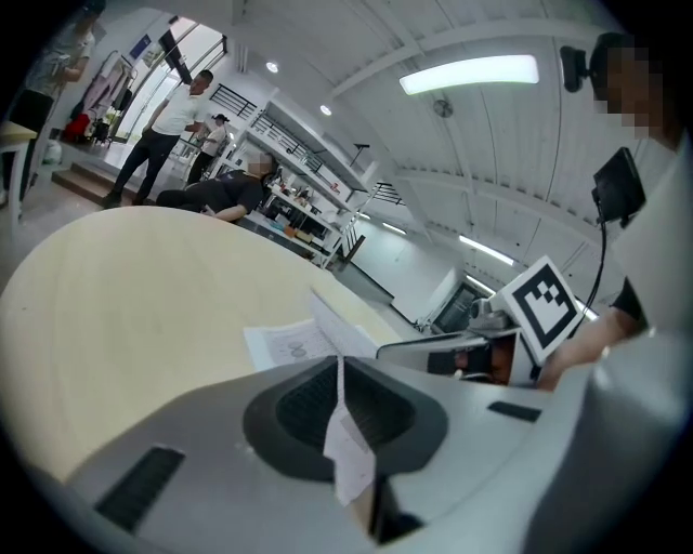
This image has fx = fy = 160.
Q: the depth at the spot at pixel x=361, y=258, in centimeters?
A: roughly 601.9 centimeters
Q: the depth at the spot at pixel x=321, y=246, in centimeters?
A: roughly 241.6 centimeters
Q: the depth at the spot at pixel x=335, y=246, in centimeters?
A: roughly 278.3 centimeters
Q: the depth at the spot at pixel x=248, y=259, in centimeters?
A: roughly 44.4 centimeters
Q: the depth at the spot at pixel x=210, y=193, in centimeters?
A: roughly 98.6 centimeters
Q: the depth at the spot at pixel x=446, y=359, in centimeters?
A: roughly 11.9 centimeters
